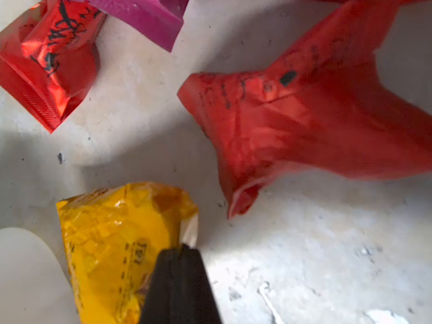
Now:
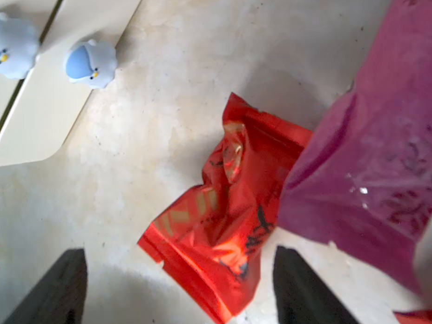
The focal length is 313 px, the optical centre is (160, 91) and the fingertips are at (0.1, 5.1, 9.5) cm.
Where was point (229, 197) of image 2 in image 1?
[48, 8]
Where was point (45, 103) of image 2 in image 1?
out of view
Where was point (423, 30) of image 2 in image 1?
out of view
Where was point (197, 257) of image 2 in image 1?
[19, 62]
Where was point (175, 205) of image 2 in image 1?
[9, 25]
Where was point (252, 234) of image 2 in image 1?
[53, 27]
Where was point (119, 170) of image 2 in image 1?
out of view
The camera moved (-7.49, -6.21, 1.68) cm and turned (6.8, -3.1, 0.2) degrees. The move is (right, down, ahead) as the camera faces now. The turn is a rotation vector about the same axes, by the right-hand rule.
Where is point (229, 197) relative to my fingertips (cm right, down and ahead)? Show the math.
In image 1: (48, 8)
Lens distortion: small
Corrected for the turn = (48, 8) rotated by (-6.8, 3.1, -0.2) degrees = (69, 48)
Parallax in x = 69 - 229 = -160 px
Pixels from centre = 69 - 160 = -91 px
Depth = (focal length * move right - pixels from centre * move ahead) / parallax = (313 * (-7.49) - (-91) * 1.68) / (-160) = (-2344.37 - (-152.88)) / (-160) = -2191.49 / (-160) = 13.7 cm
Right of the camera ~ 3.0 cm
Down from the camera ~ 4.3 cm
From the fingertips = (right, down, depth) - fingertips = (3.0, 4.3, 13.7) - (0.1, 5.1, 9.5) = (2.9, -0.8, 4.2) cm
Between the fingers? no
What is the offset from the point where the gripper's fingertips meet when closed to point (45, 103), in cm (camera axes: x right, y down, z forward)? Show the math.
In image 1: out of view, so can't triangulate
Estimated depth ~ 18.9 cm
Right of the camera = (x - centre x) * depth / focal length = (45 - 160) * 18.9 / 313 = -6.9 cm
Down from the camera = (y - centre y) * depth / focal length = (103 - 91) * 18.9 / 313 = 0.7 cm
From the fingertips = (right, down, depth) - fingertips = (-6.9, 0.7, 18.9) - (0.1, 5.1, 9.5) = (-7.0, -4.4, 9.4) cm
Between the fingers? no
